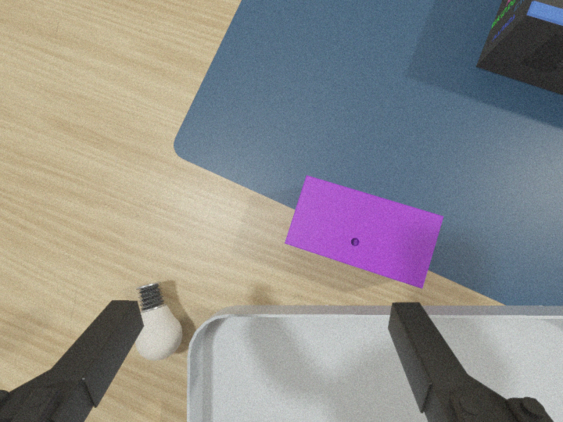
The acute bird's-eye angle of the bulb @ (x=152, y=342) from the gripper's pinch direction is 75 deg.
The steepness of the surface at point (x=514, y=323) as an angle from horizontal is 0 deg.
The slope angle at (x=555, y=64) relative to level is 90 deg.
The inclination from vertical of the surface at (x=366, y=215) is 90 deg.
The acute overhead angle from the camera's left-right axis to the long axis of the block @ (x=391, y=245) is 18 deg.
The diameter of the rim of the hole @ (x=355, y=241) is 5 millimeters.
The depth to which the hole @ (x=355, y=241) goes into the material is 7 millimeters.
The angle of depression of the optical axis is 83 deg.
